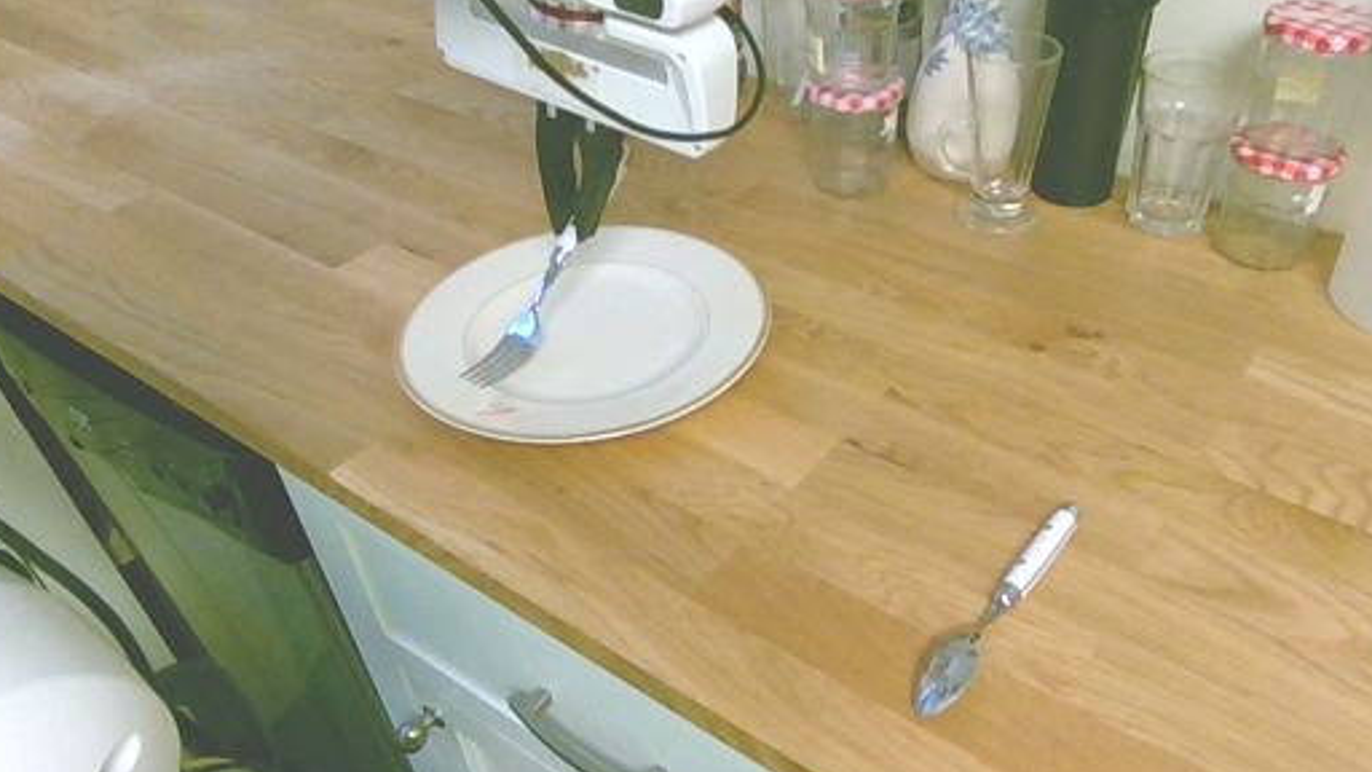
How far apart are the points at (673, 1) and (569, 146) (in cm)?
15.0
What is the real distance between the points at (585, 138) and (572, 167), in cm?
3.2
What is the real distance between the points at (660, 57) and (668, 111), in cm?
3.0
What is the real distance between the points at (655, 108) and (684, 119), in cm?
2.0
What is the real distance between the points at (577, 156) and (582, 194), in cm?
2.6
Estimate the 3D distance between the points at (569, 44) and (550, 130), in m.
0.07
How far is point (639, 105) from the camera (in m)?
0.62
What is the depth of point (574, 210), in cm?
69.7
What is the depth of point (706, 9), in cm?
57.8
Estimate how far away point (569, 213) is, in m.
0.70
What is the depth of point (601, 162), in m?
0.67
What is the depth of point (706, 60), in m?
0.59
